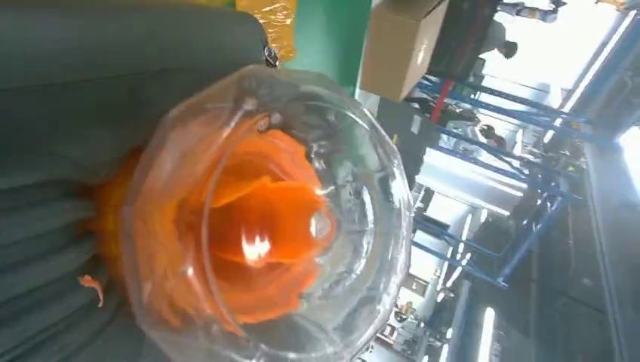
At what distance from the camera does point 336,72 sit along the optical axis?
26.82 inches

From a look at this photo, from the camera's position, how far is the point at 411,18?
705 millimetres

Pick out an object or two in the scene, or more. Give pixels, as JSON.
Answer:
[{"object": "clear cap", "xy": [265, 219]}]
